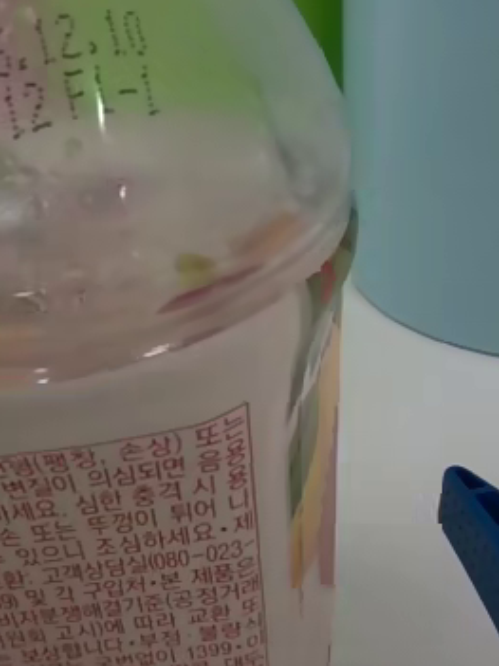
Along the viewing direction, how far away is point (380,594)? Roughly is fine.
~21 centimetres.
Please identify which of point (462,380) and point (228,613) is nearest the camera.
Point (228,613).
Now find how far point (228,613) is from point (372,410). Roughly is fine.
~18 centimetres.
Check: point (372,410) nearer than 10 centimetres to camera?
No.
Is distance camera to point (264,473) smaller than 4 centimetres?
No.
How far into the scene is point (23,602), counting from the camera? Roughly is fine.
~8 centimetres.
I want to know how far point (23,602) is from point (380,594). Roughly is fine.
~14 centimetres.
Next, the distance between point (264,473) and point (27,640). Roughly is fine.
~3 centimetres.
